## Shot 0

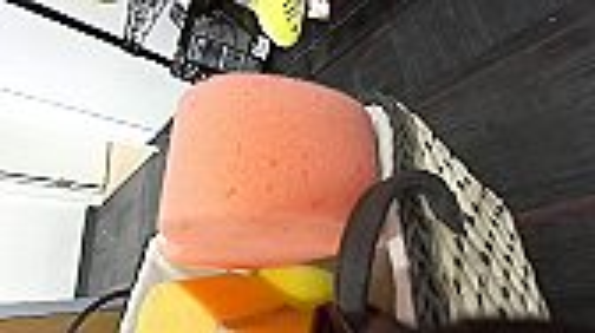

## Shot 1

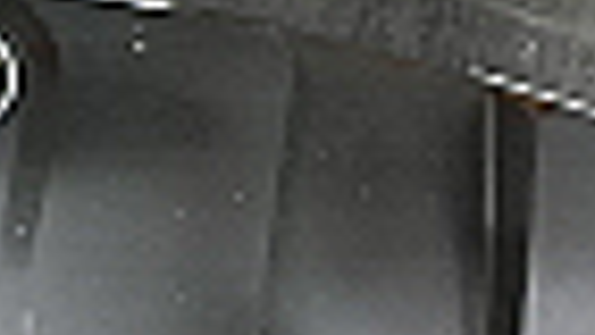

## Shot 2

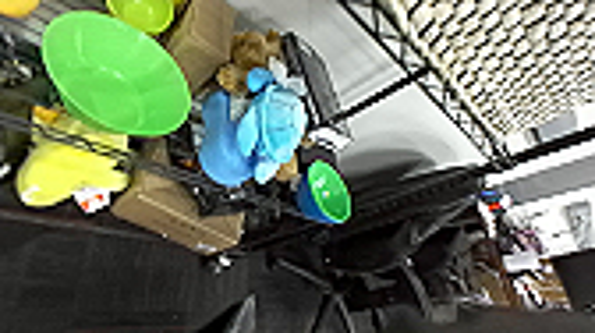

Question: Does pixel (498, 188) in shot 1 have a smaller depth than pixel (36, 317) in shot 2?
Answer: Yes

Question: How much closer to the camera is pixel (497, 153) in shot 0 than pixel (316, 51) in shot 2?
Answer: 19 cm

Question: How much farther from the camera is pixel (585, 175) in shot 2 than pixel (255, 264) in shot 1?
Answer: 125 cm

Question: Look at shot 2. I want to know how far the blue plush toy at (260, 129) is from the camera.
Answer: 55 cm

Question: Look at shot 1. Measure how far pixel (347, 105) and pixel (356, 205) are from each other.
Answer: 7 cm

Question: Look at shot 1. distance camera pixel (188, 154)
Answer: 41 cm

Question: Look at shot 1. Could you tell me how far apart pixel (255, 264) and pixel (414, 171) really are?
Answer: 14 cm

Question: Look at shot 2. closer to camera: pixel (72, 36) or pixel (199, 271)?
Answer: Pixel (72, 36)

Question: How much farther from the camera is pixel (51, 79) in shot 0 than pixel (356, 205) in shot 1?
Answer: 90 cm

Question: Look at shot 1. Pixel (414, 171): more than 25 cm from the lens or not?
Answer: Yes

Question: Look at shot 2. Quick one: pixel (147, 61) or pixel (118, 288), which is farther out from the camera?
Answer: Pixel (118, 288)

